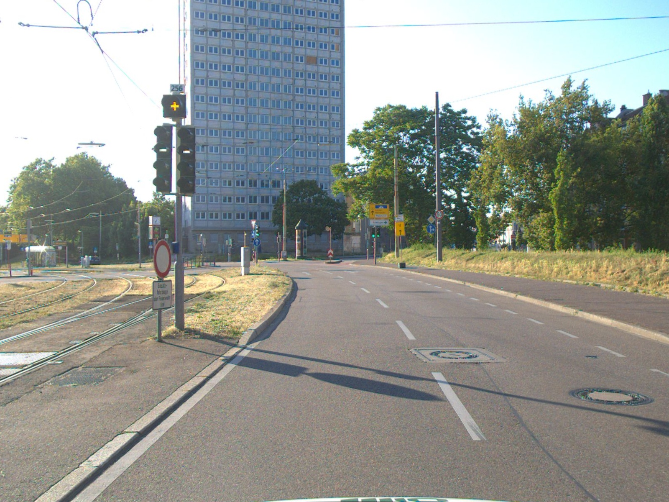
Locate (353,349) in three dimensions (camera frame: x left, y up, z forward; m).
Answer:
(-0.30, -1.44, 10.36)

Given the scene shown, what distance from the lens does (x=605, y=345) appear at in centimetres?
1077

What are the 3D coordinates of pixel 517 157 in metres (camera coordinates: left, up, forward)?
(-12.60, 6.17, 46.11)

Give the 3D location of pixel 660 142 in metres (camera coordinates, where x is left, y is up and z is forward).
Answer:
(-20.18, 6.43, 41.01)

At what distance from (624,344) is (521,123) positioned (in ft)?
128

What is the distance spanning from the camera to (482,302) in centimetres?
1884

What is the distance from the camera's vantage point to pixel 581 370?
28.6 feet

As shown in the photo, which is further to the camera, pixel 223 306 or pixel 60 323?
pixel 223 306

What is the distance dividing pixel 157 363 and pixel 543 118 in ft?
153

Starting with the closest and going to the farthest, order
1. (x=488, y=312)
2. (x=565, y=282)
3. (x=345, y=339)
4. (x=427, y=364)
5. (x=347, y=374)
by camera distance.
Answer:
(x=347, y=374) → (x=427, y=364) → (x=345, y=339) → (x=488, y=312) → (x=565, y=282)

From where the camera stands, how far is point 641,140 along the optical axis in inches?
1657

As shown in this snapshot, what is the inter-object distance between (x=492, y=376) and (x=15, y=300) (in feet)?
61.6

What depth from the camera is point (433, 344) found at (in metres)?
10.9

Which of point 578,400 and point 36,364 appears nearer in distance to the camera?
point 578,400

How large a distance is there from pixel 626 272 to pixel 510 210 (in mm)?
28833

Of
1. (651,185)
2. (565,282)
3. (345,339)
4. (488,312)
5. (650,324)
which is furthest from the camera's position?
(651,185)

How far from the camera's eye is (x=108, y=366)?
9121 mm

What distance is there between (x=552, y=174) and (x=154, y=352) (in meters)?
38.6

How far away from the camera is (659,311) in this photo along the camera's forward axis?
15.5 m

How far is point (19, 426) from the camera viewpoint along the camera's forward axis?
5883mm

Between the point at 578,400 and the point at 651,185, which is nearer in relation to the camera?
the point at 578,400

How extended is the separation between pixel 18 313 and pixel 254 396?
1271 centimetres

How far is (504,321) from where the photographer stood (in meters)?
14.2
